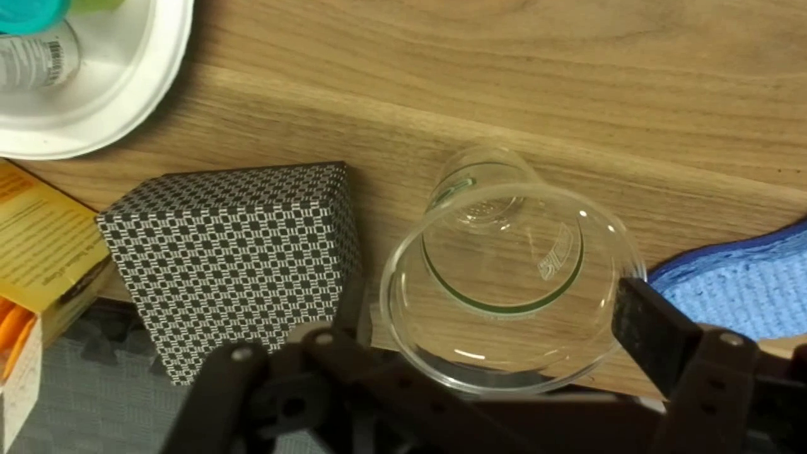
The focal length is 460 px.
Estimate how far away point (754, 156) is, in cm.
24.8
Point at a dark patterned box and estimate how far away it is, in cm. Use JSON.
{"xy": [234, 265], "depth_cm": 22.5}
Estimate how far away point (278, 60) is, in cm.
23.8
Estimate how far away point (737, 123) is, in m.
0.240
